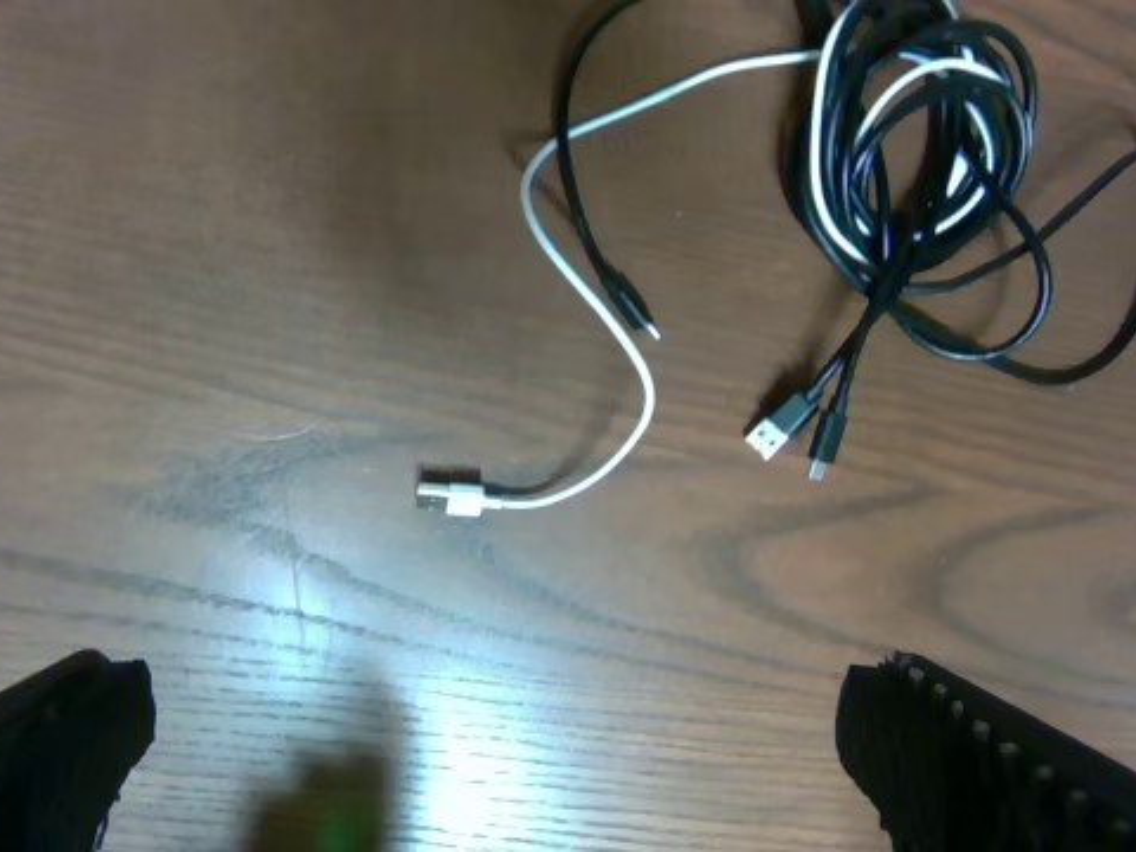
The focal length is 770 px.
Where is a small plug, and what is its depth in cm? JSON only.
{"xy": [786, 422], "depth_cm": 31.2}
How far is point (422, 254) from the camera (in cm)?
29.7
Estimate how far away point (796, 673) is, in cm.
33.3
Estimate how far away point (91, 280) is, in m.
0.283
